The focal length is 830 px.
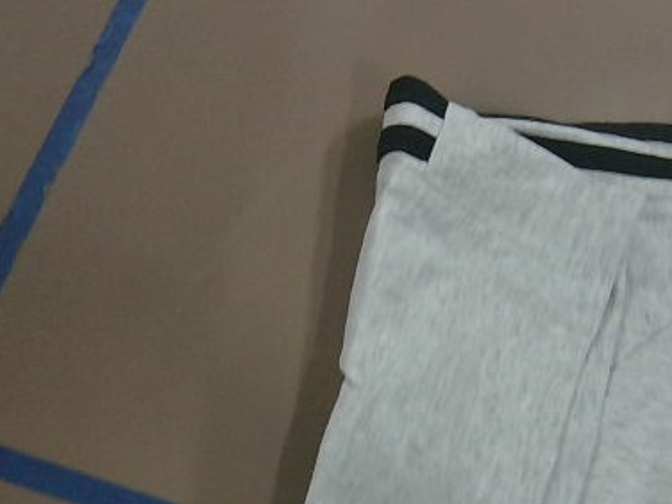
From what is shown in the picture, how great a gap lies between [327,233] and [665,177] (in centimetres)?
15.3

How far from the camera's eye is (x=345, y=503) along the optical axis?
279 millimetres

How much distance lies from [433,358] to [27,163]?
16.6 centimetres

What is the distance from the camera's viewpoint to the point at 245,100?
0.338 metres

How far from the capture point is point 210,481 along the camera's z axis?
0.930 feet

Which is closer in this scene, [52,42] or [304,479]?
[304,479]

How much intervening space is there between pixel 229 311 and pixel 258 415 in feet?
0.129

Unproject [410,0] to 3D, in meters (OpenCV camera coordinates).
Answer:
(0.033, -0.111, 0.371)

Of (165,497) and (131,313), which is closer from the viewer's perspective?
(165,497)

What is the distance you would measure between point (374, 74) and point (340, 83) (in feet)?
0.052

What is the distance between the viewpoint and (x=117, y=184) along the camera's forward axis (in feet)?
1.037

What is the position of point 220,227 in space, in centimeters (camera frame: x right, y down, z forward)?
(-4.3, -0.9, 31.7)

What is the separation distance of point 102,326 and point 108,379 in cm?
1.9

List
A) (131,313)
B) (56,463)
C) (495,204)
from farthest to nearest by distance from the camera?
(495,204) > (131,313) > (56,463)

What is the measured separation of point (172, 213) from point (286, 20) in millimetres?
101

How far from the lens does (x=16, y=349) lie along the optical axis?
289mm

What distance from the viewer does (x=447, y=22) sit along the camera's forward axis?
37.1cm

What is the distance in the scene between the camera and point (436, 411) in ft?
0.977

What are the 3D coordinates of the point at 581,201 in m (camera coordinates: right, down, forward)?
(0.102, -0.021, 0.340)

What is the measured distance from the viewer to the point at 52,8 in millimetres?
339

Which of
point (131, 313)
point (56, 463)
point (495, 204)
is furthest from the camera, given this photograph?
point (495, 204)

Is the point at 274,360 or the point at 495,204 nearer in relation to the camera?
the point at 274,360

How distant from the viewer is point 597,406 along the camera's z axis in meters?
0.314
